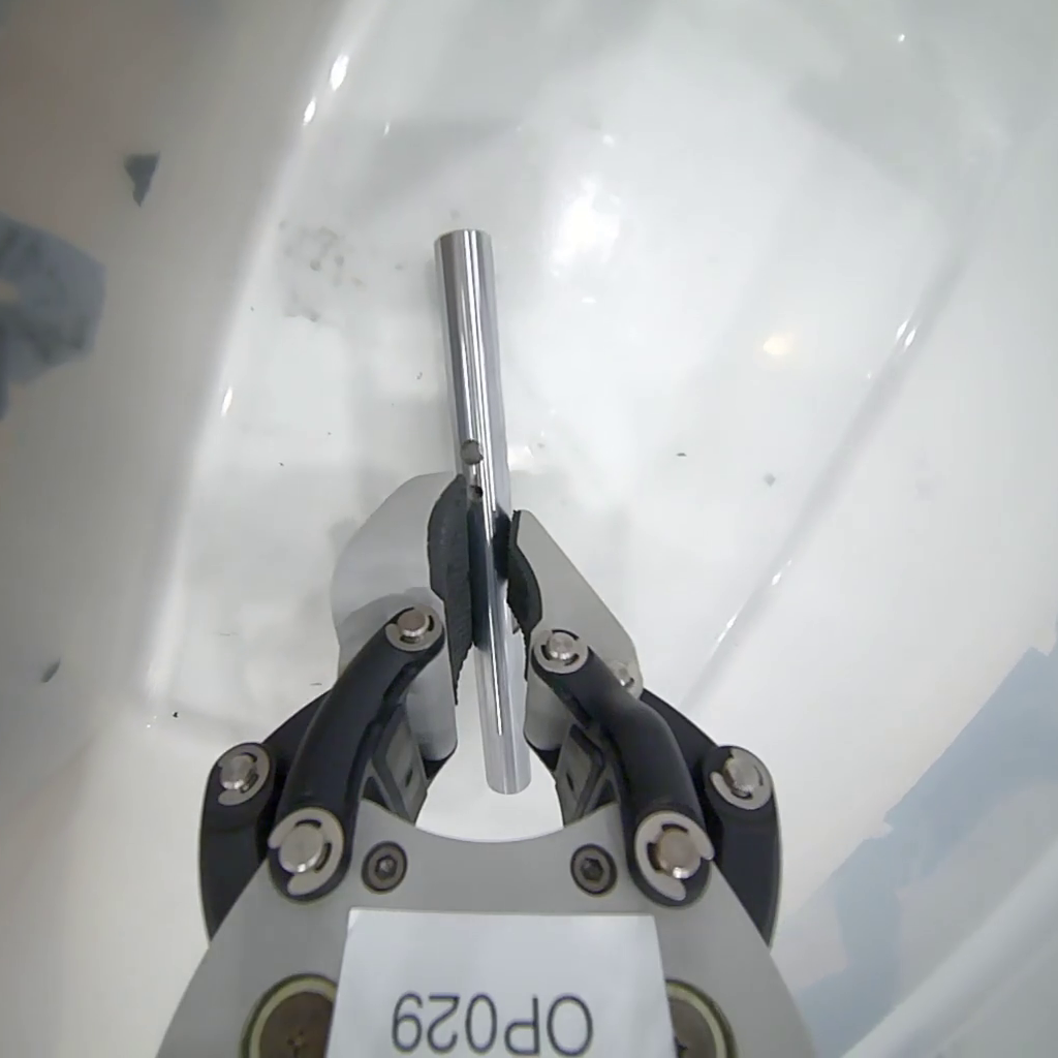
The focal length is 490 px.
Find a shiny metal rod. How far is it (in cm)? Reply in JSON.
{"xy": [466, 275], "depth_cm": 11.1}
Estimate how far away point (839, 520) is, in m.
0.155
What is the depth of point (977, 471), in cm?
15.5
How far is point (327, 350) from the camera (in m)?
0.129
